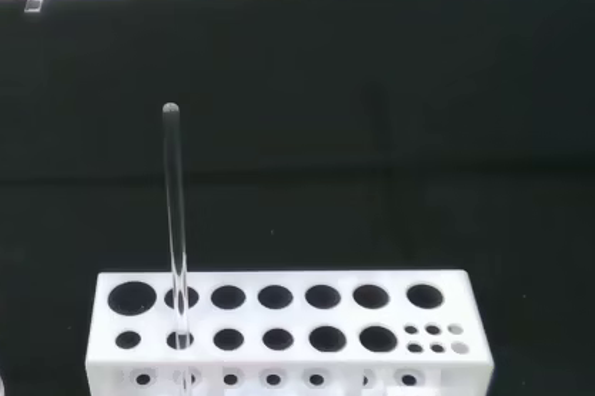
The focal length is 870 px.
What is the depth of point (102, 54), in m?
0.91
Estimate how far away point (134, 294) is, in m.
0.54
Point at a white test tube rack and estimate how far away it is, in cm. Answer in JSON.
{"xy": [286, 382], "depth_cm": 50.2}
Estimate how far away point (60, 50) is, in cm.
91.7
